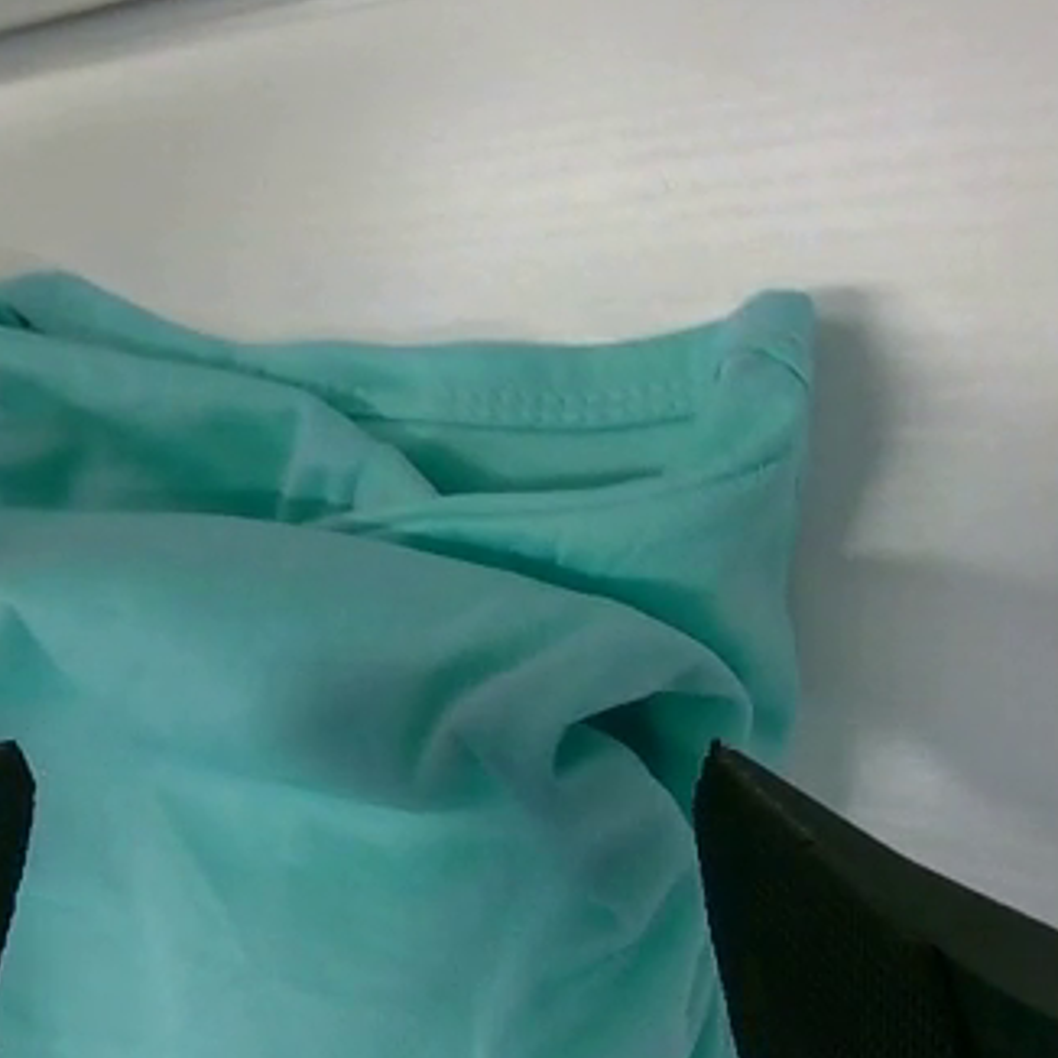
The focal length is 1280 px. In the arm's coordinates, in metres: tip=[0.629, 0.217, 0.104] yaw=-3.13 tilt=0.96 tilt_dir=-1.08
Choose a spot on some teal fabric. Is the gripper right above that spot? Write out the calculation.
Teal fabric: at (361, 644)
Going straight down, the gripper lands at: (431, 756)
Offset right in the image ≈ -0.013 m
Offset up in the image ≈ 0.013 m
Image right, in the arm's axes = (cos(yaw), sin(yaw)) = (cos(-3.13), sin(-3.13)) = (-1.000, -0.012)
Image up, in the arm's axes = (-sin(yaw), cos(yaw)) = (0.012, -1.000)
Move = offset right * image right + offset up * image up = -0.013 * (-1.000, -0.012) + 0.013 * (0.012, -1.000) = (0.013, -0.013) m
Goal = tip + move = (0.629, 0.217) + (0.013, -0.013) = (0.642, 0.204) m
Distance to move = sqrt(0.013^2 + (-0.013)^2) = 0.018 m
Lined up (within 0.02 m)? 0.018 < 0.02, so yes
